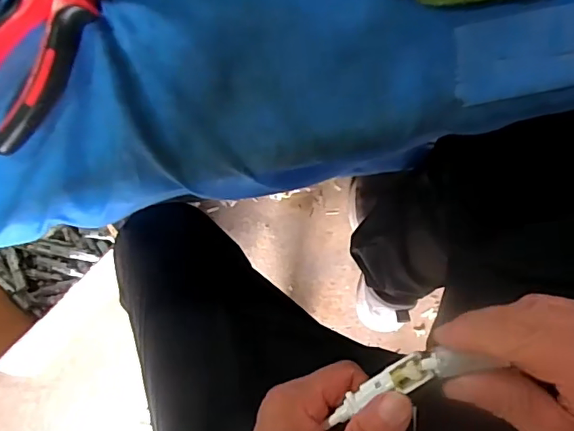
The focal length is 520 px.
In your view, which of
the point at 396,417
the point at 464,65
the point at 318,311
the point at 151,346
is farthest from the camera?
the point at 318,311

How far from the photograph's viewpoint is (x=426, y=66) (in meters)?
0.279

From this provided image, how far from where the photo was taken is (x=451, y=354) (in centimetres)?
25.1

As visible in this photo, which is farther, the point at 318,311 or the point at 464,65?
the point at 318,311

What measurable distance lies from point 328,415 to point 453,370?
0.227 ft

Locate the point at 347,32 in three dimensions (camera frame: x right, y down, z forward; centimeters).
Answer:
(3.2, -9.8, 28.2)

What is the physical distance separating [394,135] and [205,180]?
10.6 centimetres

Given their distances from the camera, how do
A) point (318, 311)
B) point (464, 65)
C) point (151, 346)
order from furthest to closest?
point (318, 311), point (151, 346), point (464, 65)

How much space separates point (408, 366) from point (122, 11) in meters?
0.247

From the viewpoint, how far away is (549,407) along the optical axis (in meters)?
0.233

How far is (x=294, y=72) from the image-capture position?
28.3cm

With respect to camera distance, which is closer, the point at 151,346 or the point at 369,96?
the point at 369,96

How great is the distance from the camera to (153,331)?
450mm

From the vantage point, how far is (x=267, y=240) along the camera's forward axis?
36.14 inches

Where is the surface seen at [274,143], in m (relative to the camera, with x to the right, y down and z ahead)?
(-0.007, -0.039, 0.283)

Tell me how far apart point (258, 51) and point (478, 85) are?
0.386ft

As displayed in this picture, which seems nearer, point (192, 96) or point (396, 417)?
point (396, 417)

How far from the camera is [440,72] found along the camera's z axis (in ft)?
0.910

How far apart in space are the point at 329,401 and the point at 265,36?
199 millimetres

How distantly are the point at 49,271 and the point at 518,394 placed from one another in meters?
0.877

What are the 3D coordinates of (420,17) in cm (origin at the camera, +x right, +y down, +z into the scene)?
(7.0, -10.4, 28.0)

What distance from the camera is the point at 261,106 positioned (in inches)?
11.23

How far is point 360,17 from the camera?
282 millimetres
